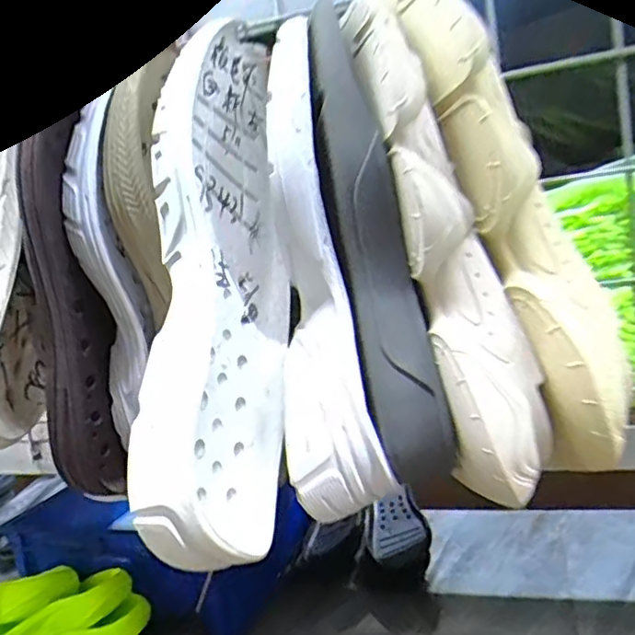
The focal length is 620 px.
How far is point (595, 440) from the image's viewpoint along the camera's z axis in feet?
1.037

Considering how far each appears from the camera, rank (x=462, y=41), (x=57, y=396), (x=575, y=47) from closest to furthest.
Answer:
(x=462, y=41) < (x=57, y=396) < (x=575, y=47)

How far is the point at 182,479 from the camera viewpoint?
0.939 feet

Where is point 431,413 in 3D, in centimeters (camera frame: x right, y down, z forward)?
(6.0, 5.1, 32.7)

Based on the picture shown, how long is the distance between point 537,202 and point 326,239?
111 mm

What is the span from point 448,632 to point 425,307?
0.645 metres

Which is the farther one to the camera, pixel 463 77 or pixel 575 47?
pixel 575 47

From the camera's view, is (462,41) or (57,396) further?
(57,396)

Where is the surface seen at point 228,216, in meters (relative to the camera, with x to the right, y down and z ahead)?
(-0.052, -0.059, 0.362)

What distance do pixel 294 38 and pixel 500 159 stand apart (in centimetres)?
12.5

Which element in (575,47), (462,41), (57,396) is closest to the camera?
(462,41)

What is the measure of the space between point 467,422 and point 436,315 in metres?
0.058

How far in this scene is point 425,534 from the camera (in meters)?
0.958

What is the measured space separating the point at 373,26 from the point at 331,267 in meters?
0.126

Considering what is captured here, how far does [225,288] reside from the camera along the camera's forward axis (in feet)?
1.121

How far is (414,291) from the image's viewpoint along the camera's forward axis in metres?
0.332

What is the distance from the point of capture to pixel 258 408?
0.348 meters

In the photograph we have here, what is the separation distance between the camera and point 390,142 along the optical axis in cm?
31.5

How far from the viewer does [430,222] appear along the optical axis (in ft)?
1.016

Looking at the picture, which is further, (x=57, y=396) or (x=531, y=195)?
(x=57, y=396)

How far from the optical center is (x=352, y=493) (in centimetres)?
33.5

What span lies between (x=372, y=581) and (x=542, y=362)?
70.6 cm

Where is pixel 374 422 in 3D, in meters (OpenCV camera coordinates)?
(0.030, 0.056, 0.329)
